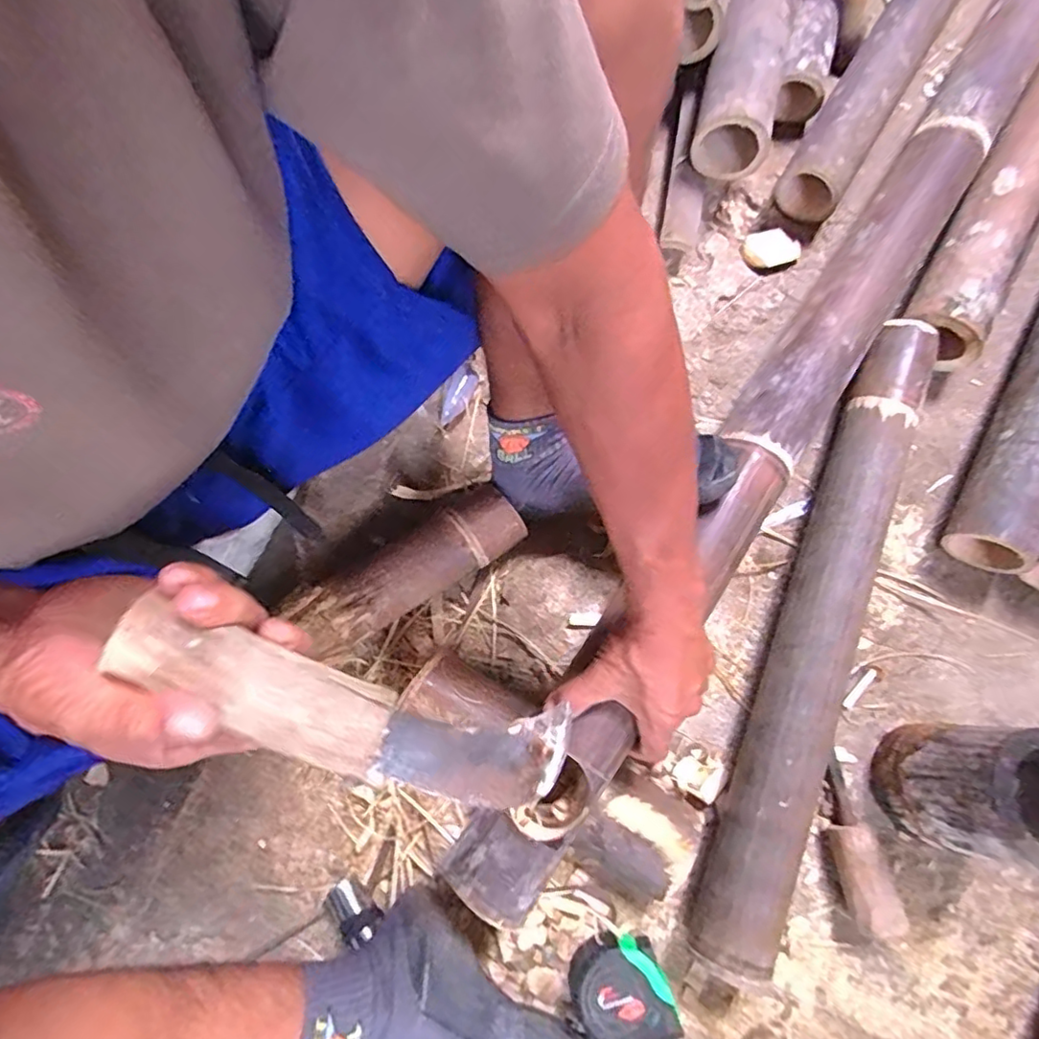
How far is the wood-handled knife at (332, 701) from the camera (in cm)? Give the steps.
Edge pixels: (102, 648), (559, 775)
Actual size across the view ≈ 22.1 cm
Size in the image = sqrt((559 - 102)^2 + (775 - 648)^2) = 474 px
Focal length ≈ 600 px
Depth = focal length * actual size / size in the image = 600 * 22.1 / 474 = 28.0 cm
